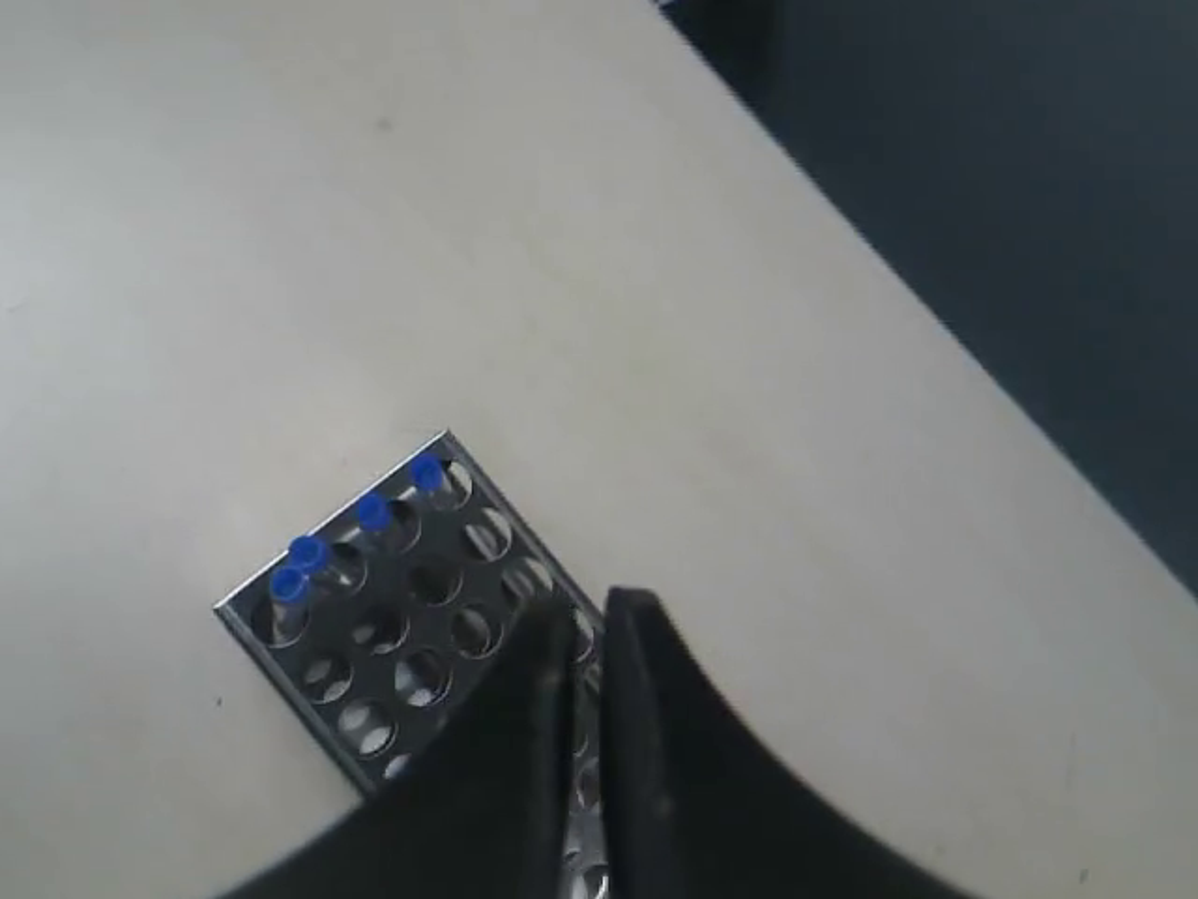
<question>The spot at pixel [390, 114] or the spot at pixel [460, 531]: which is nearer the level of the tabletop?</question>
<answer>The spot at pixel [390, 114]</answer>
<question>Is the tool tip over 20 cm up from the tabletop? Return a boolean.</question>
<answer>True</answer>
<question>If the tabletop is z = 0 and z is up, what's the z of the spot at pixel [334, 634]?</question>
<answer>Around 8.4 cm</answer>
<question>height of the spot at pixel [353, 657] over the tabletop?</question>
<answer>Around 8.4 cm</answer>
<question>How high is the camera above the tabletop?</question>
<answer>Around 45.3 cm</answer>
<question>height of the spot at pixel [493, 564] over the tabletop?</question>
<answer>Around 8.5 cm</answer>
